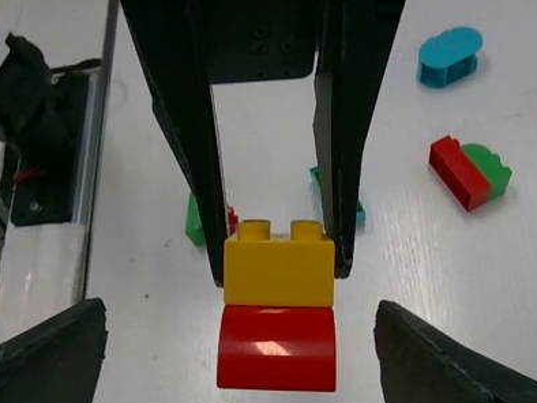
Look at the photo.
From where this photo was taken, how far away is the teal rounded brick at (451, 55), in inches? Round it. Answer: 20 in
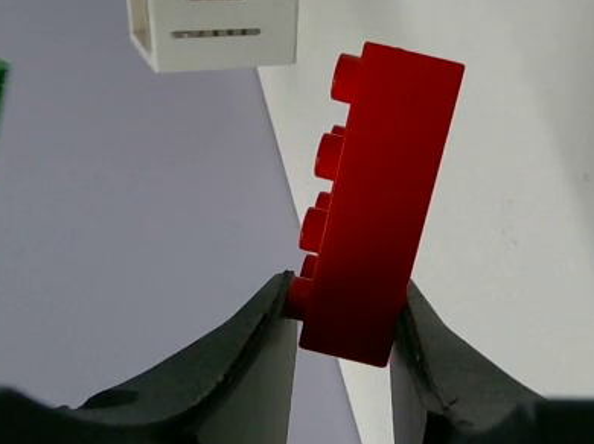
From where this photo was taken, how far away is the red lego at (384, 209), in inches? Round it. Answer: 5 in
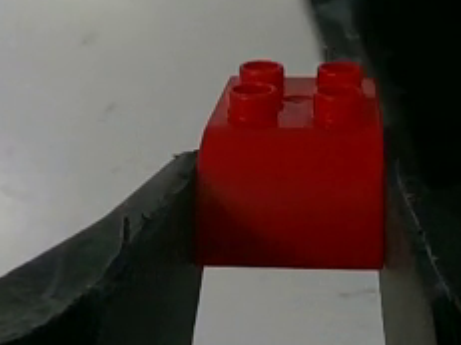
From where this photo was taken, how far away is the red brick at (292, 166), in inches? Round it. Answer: 5 in
